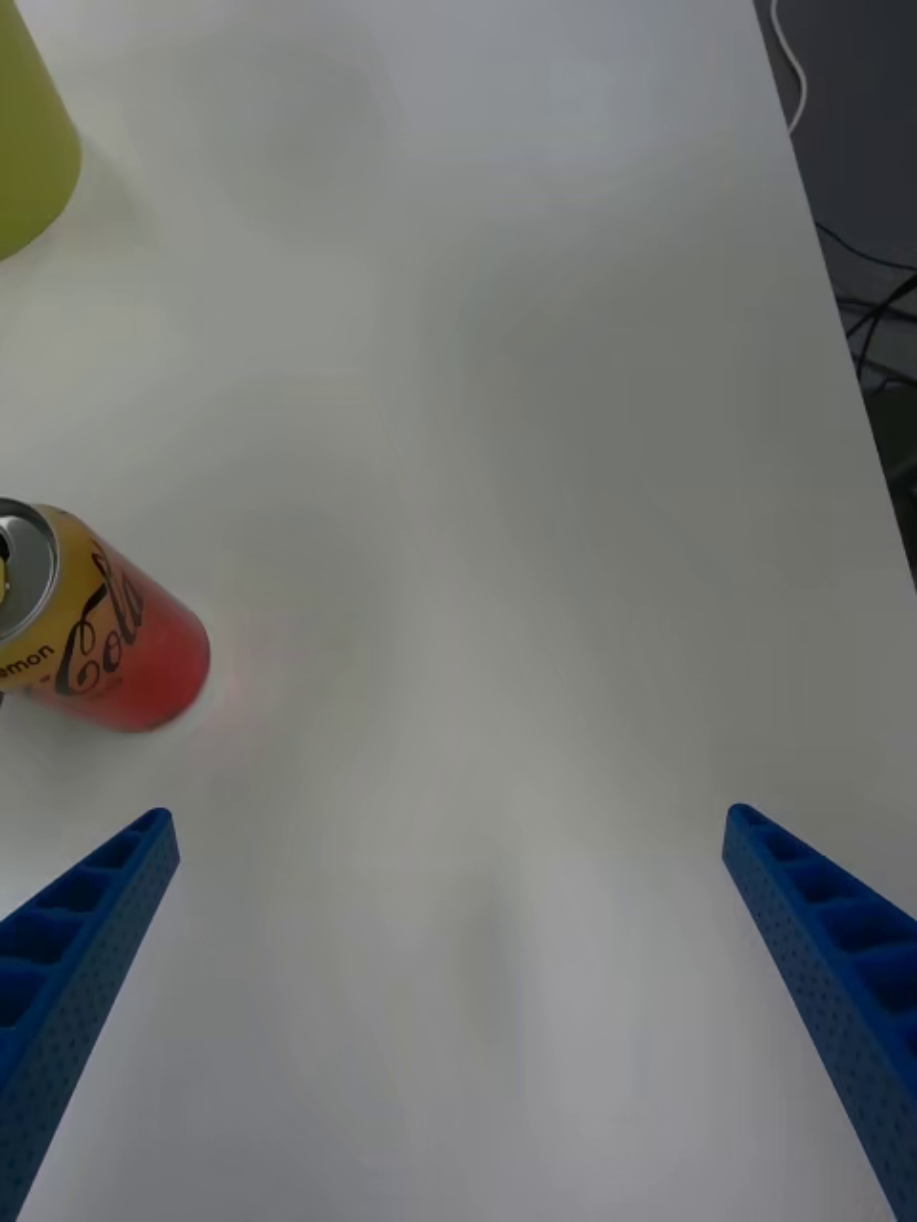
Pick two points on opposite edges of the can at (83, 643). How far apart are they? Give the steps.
Physical span ~ 6.4 cm
Opposite edges: (61, 709), (115, 550)
Span in the image = sqrt((115 - 61)**2 + (709 - 550)**2) = 168 px
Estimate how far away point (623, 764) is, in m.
0.33
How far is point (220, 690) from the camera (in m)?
0.35
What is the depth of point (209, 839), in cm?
32.7
